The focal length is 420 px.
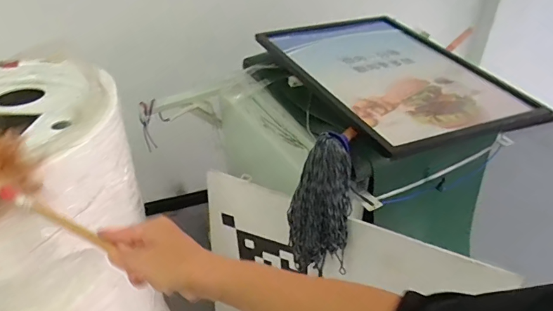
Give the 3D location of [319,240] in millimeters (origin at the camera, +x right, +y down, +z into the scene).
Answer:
(90, 177, 887)

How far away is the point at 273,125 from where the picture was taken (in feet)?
3.630

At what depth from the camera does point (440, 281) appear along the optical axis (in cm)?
84.9

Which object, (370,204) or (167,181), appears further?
(167,181)

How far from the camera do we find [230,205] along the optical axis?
1051mm

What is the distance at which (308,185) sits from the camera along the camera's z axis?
0.866 meters

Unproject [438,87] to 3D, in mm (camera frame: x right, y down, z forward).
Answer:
(405, -169, 1059)

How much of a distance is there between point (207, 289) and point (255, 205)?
24.01 inches

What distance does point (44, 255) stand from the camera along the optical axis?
65.3 cm

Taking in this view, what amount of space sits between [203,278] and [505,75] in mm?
1789

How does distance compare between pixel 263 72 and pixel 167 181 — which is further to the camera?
pixel 167 181

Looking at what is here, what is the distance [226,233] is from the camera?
111.0cm

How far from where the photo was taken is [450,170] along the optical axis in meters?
1.025

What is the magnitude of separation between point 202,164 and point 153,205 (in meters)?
0.354

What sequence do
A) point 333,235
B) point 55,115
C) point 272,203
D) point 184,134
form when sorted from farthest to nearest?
point 184,134, point 272,203, point 333,235, point 55,115

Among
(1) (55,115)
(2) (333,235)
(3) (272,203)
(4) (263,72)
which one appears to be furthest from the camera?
(4) (263,72)

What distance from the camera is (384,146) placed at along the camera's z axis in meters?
0.849

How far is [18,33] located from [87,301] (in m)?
1.438

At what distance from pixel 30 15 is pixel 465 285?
176.0 centimetres

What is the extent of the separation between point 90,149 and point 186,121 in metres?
1.087

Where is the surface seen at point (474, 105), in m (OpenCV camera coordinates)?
(0.460, -0.117, 0.984)

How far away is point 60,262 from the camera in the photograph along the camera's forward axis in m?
0.675

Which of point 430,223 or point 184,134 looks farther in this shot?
point 184,134
